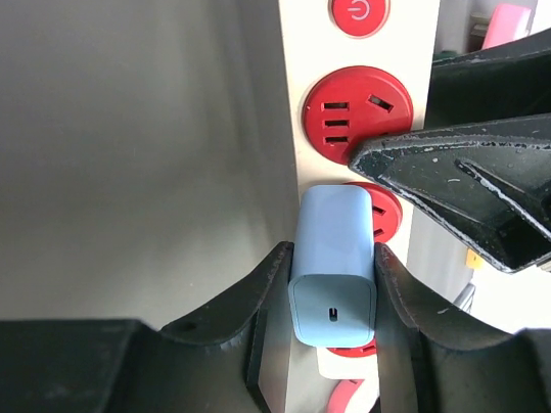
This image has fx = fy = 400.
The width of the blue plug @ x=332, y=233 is 1.0in.
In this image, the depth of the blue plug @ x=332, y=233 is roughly 5.1in.
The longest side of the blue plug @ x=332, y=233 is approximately 2.2in.
